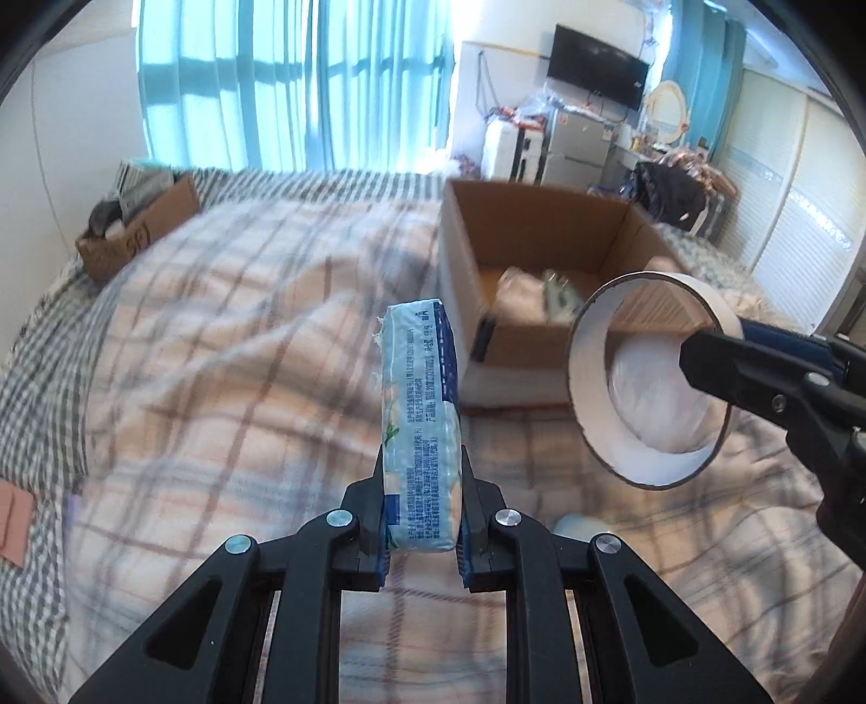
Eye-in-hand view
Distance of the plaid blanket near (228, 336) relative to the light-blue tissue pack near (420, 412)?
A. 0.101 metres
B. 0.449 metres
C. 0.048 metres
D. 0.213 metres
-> D. 0.213 metres
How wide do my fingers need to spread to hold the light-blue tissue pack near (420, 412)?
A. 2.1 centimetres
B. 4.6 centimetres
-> A. 2.1 centimetres
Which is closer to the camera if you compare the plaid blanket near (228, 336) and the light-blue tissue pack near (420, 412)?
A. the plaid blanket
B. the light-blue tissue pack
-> B. the light-blue tissue pack
